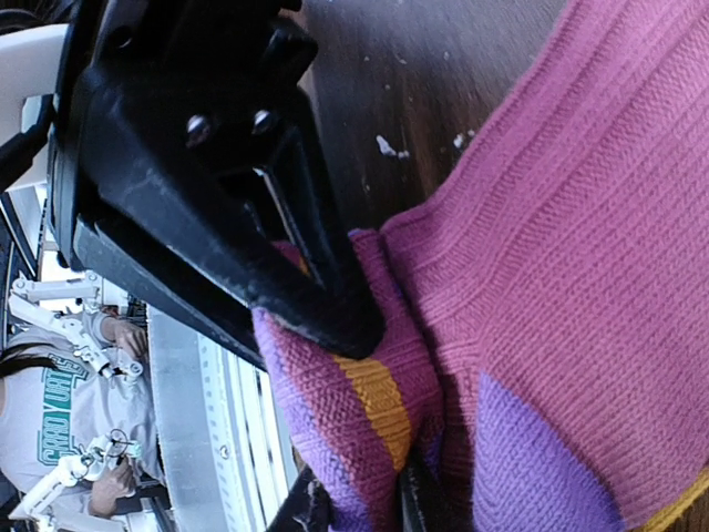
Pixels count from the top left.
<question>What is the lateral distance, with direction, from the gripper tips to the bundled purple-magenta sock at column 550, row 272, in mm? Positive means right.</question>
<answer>33</answer>
